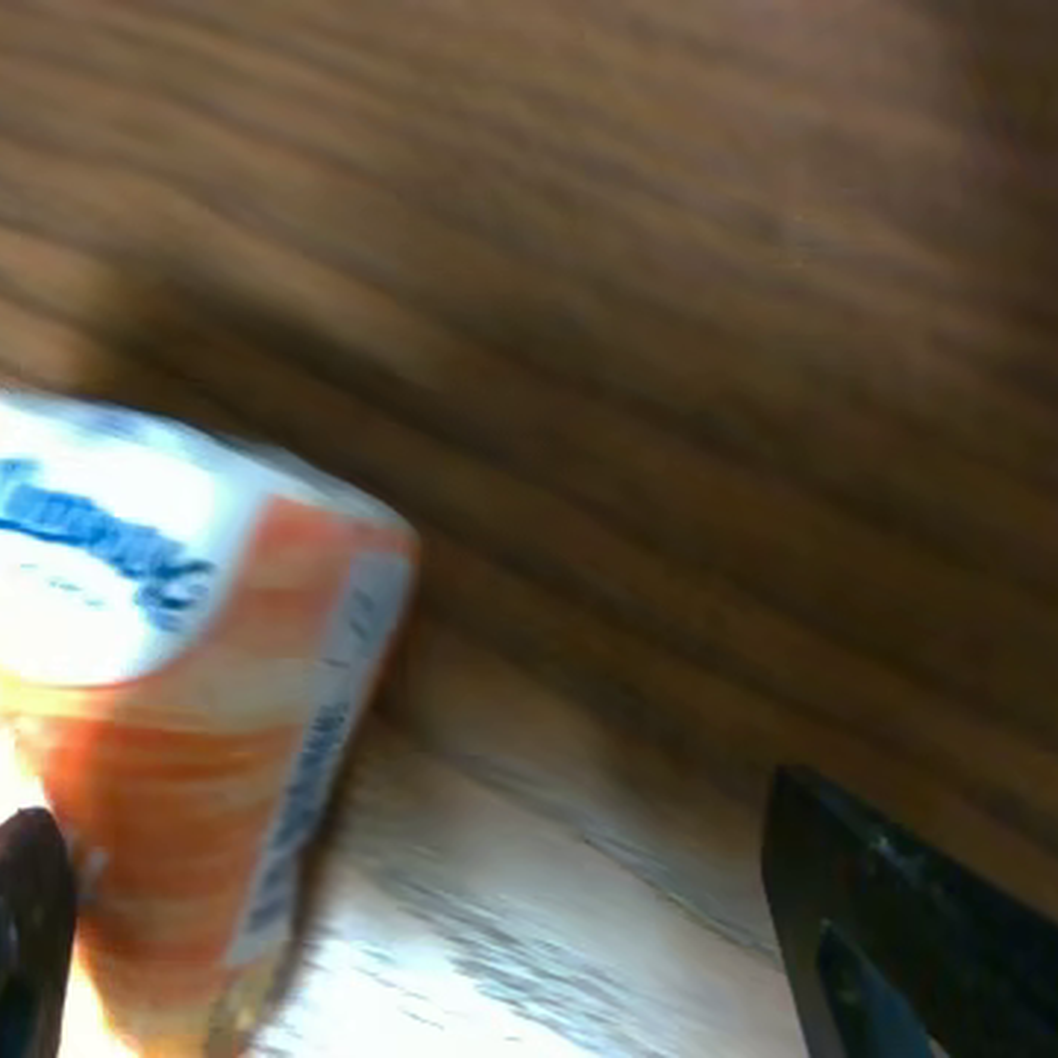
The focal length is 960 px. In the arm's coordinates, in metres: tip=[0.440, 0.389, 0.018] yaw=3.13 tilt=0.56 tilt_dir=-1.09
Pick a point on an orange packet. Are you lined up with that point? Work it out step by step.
Orange packet: pixel (139, 586)
Where the gripper would land: (443, 816)
Gap right in the image ≈ -0.021 m
Gap up in the image ≈ 0.029 m
Image right, in the arm's axes = (cos(yaw), sin(yaw)) = (cos(3.13), sin(3.13)) = (-1.000, 0.012)
Image up, in the arm's axes = (-sin(yaw), cos(yaw)) = (-0.012, -1.000)
Move = gap right × image right + gap up × image up = -0.021 × (-1.000, 0.012) + 0.029 × (-0.012, -1.000) = (0.021, -0.029) m
New position = tip + move = (0.440, 0.389) + (0.021, -0.029) = (0.461, 0.360) m
Distance to move = √(0.021² + (-0.029)²) = 0.036 m
Lined up (within 0.02 m)? 0.036 ≥ 0.02, so no
